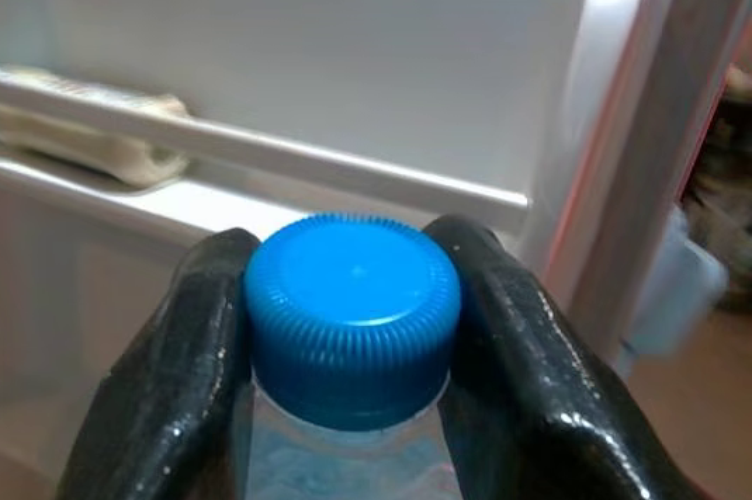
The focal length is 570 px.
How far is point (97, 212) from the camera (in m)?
0.293
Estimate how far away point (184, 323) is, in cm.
6.9
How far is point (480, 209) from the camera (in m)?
0.215
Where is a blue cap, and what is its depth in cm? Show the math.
Position in the image: (353, 297)
Edge pixels: (352, 216), (352, 430)
Span in the image = 430 - 216 = 214 px
Actual span ≈ 2.9 cm
Depth = focal length × actual span / span in the image = 570 × 2.9 / 214 = 7.7 cm
